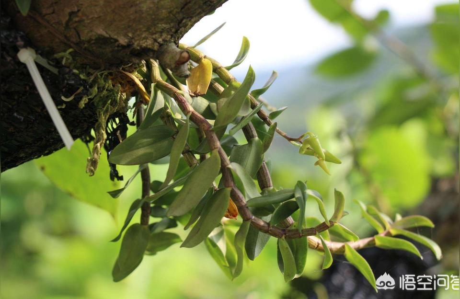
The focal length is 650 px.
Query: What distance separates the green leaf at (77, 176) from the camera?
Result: 526 mm
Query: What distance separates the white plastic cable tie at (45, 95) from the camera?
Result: 356 mm
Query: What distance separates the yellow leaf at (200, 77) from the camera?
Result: 397 mm
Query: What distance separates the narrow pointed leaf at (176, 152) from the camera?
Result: 355 mm
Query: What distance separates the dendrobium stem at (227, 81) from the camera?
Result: 407 mm
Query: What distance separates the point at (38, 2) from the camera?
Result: 350 mm
